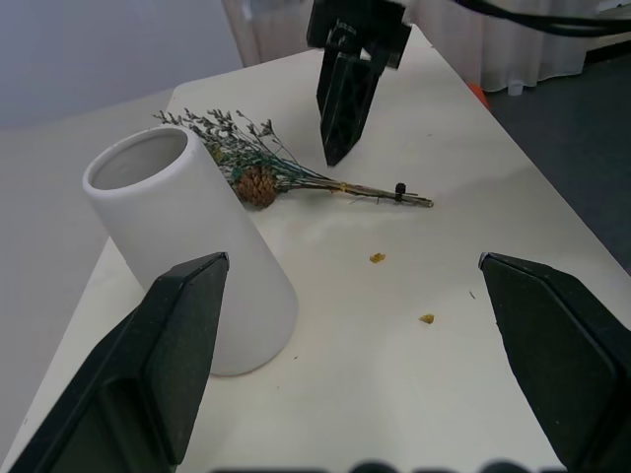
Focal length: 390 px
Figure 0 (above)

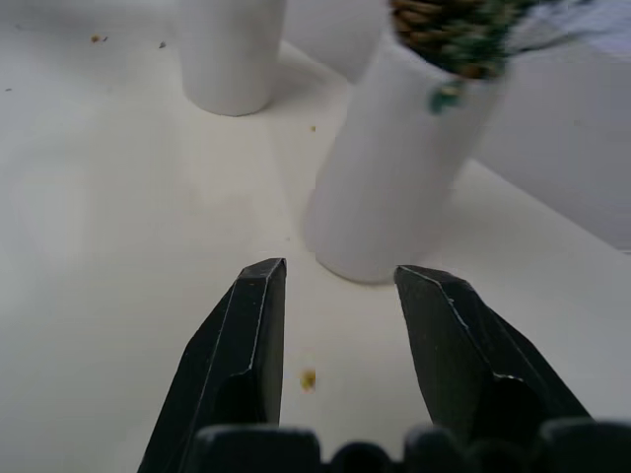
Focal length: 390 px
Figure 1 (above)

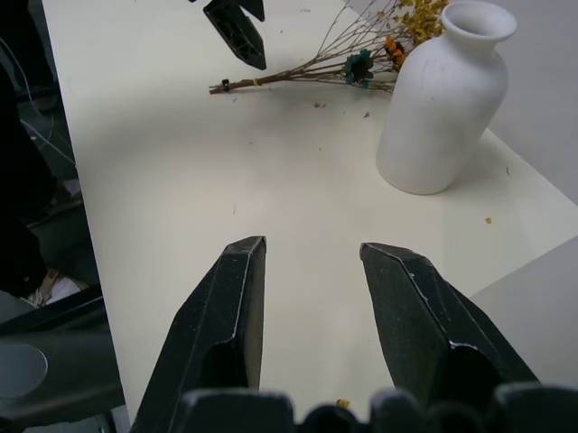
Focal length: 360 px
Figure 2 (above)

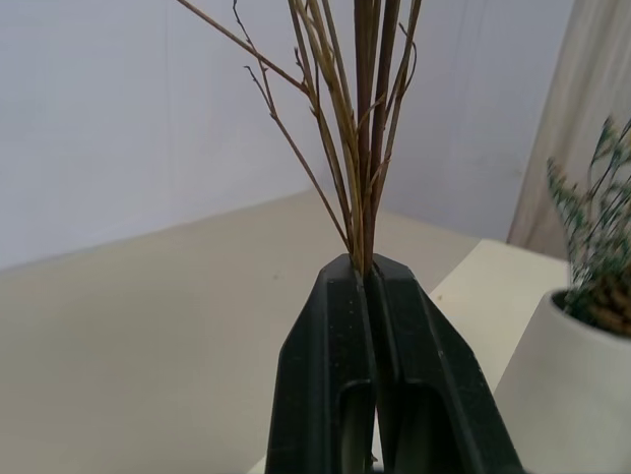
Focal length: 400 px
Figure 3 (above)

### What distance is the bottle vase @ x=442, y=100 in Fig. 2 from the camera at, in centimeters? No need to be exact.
25 cm

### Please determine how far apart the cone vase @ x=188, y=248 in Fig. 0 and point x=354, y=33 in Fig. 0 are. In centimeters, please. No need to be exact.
16 cm

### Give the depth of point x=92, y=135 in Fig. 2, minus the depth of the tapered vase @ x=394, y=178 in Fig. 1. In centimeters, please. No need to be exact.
16 cm

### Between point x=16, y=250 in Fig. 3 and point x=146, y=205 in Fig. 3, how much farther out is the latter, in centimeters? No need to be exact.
12 cm

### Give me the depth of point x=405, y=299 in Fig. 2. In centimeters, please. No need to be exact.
7 cm

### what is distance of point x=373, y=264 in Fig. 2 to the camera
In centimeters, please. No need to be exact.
9 cm

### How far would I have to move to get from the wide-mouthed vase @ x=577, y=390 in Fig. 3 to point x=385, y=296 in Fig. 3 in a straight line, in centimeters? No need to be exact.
19 cm

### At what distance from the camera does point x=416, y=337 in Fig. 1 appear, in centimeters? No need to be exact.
9 cm

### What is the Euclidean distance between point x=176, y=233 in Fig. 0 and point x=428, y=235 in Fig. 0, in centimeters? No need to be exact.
18 cm

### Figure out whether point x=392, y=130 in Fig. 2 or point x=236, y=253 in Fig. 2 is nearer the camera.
Point x=236, y=253 in Fig. 2

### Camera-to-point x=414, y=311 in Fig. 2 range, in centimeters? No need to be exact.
7 cm

